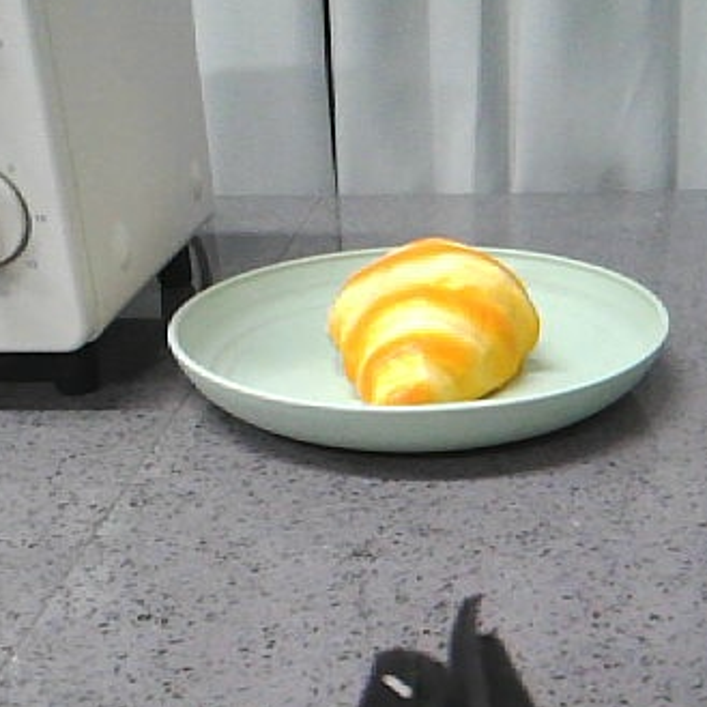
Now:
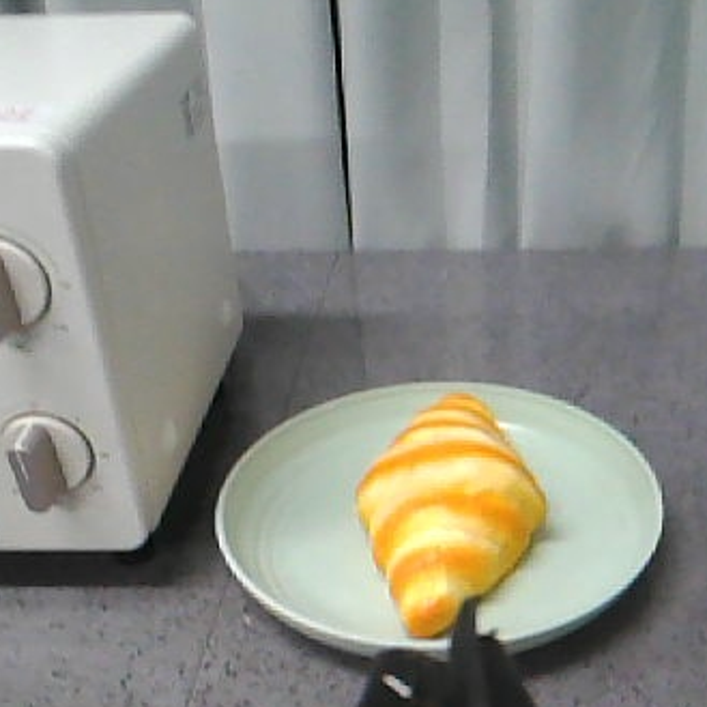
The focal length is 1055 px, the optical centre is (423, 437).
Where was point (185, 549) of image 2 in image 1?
[136, 384]
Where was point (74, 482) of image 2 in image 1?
[5, 253]
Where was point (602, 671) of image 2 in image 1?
[603, 467]
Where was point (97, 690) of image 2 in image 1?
[19, 484]
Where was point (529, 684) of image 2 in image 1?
[519, 477]
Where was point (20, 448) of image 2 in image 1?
out of view
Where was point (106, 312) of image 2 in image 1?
[47, 43]
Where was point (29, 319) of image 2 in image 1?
out of view
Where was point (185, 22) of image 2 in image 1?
out of view
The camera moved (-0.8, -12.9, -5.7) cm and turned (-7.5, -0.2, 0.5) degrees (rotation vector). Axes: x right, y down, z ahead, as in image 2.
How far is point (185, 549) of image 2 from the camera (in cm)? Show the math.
In image 1: (136, 384)
Lens distortion: small
Without the rotation = (136, 384) rotated by (7.5, 0.2, -0.5) degrees = (135, 246)
Shift in y = 246 - 549 = -303 px
Pixels from centre = 246 - 437 = -191 px
Depth = (focal length × move down - pixels from centre × move ahead) / shift = (1055 × (-12.9) - (-191) × (-5.7)) / (-303) = (-13609.5 - 1088.7) / (-303) = -14698.2 / (-303) = 48.5 cm
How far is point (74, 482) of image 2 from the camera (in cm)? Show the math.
In image 1: (5, 253)
Lens distortion: small
Without the rotation = (5, 253) rotated by (7.5, 0.2, -0.5) degrees = (-6, 111)
Shift in y = 111 - 482 = -371 px
Pixels from centre = 111 - 437 = -326 px
Depth = (focal length × move down - pixels from centre × move ahead) / shift = (1055 × (-12.9) - (-326) × (-5.7)) / (-371) = (-13609.5 - 1858.2) / (-371) = -15467.7 / (-371) = 41.7 cm
